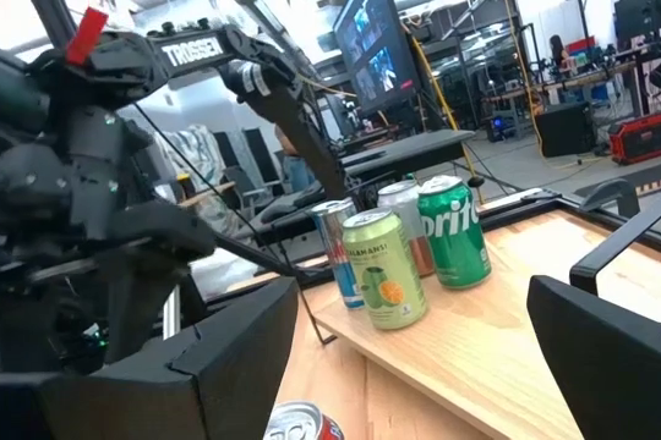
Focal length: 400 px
narrower than 1.3 inches, the green Sprite can at 454,232? No.
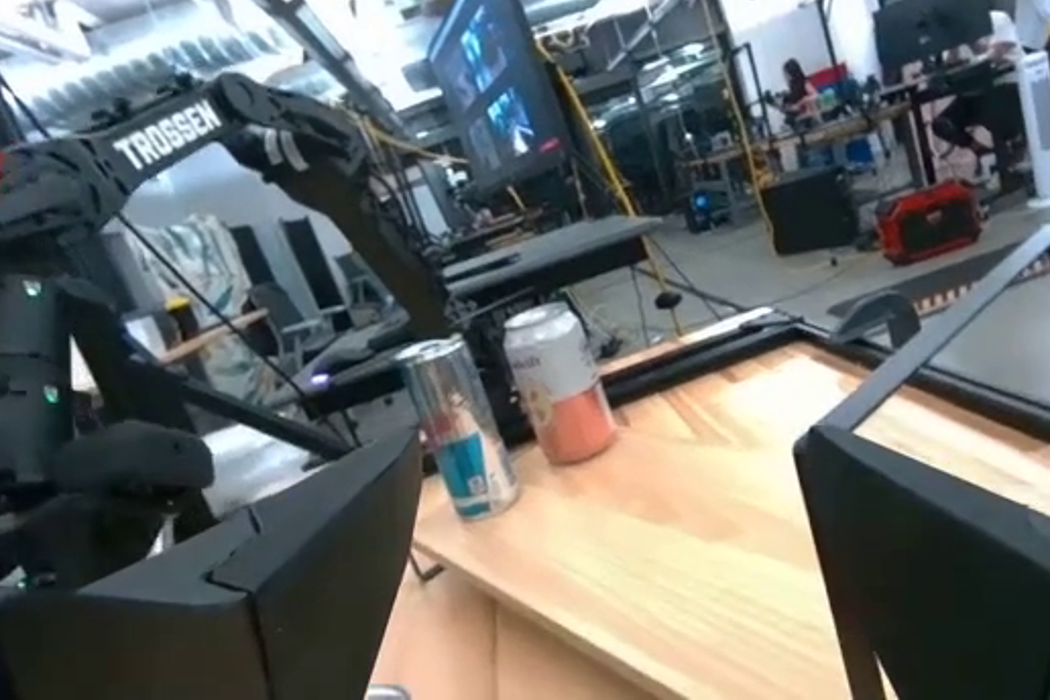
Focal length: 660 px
narrower than 1.1 inches, the pink can at 562,383? No.
